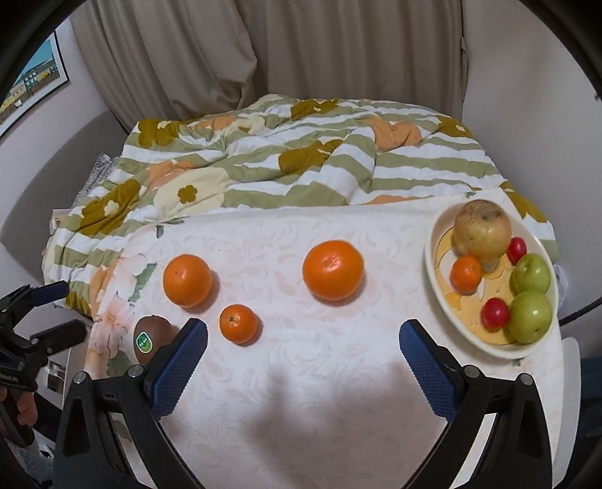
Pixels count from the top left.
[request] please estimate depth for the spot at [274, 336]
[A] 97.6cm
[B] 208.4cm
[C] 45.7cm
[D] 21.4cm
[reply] D
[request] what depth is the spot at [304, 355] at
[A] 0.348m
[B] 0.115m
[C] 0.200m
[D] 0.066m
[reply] C
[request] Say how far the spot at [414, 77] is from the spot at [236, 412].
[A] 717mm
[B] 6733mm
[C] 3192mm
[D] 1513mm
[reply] D
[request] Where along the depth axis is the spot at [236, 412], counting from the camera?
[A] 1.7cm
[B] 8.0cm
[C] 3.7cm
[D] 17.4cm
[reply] D
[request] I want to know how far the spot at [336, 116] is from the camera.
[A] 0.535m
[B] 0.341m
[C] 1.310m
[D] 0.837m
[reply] D
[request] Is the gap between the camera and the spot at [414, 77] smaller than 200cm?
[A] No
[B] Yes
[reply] B
